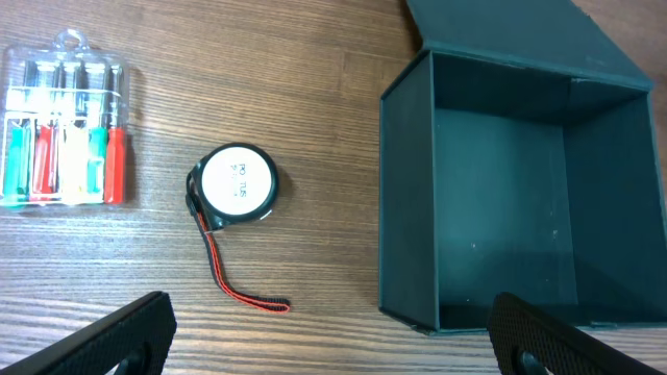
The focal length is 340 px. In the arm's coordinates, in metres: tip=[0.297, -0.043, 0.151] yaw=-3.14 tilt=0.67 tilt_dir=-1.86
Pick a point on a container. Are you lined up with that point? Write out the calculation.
Container: pixel (66, 79)
Spot straight below the gripper: (282, 270)
Error right in the image ~ -0.154 m
Error up in the image ~ 0.128 m
Image right, in the arm's axes = (cos(yaw), sin(yaw)) = (cos(-3.14), sin(-3.14)) = (-1.000, -0.002)
Image up, in the arm's axes = (-sin(yaw), cos(yaw)) = (0.002, -1.000)
Move = error right * image right + error up * image up = -0.154 * (-1.000, -0.002) + 0.128 * (0.002, -1.000) = (0.154, -0.128) m
Target = tip + move = (0.297, -0.043) + (0.154, -0.128) = (0.451, -0.171) m
Length of the move = sqrt(0.154**2 + (-0.128)**2) = 0.200 m
Lined up (within 0.02 m)? 0.200 >= 0.02, so no
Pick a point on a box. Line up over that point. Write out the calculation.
Box: pixel (522, 204)
Spot straight below the gripper: (282, 270)
Error right in the image ~ 0.219 m
Error up in the image ~ 0.060 m
Image right, in the arm's axes = (cos(yaw), sin(yaw)) = (cos(-3.14), sin(-3.14)) = (-1.000, -0.002)
Image up, in the arm's axes = (-sin(yaw), cos(yaw)) = (0.002, -1.000)
Move = error right * image right + error up * image up = 0.219 * (-1.000, -0.002) + 0.060 * (0.002, -1.000) = (-0.219, -0.060) m
Target = tip + move = (0.297, -0.043) + (-0.219, -0.060) = (0.078, -0.103) m
Length of the move = sqrt((-0.219)**2 + (-0.060)**2) = 0.227 m
Lined up already (within 0.02 m)? 0.227 >= 0.02, so no
